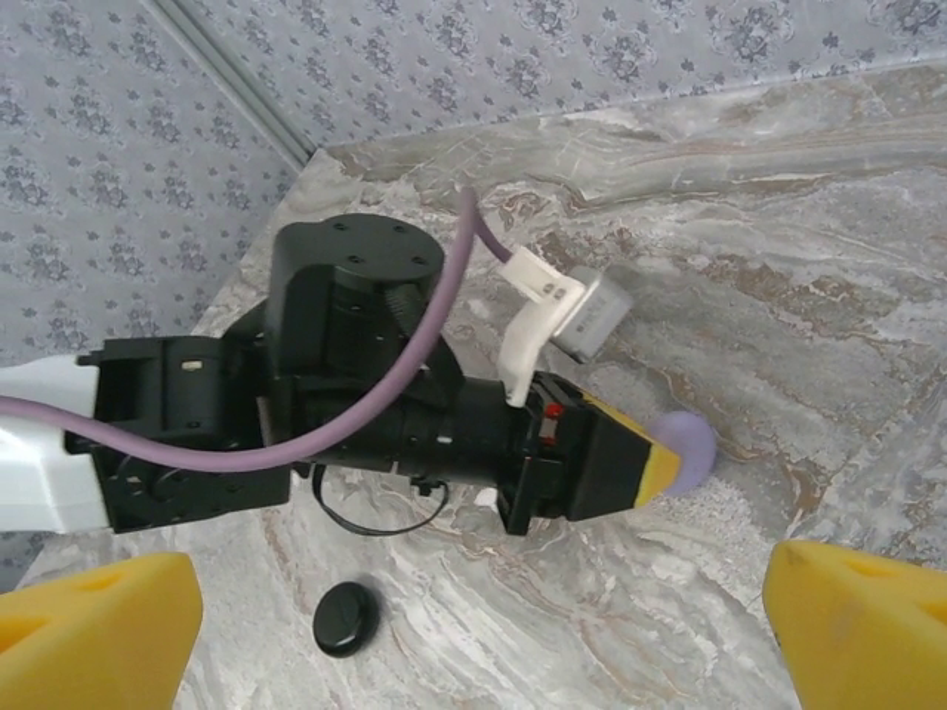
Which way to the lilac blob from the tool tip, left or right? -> Right.
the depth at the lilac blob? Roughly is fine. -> ~325 mm.
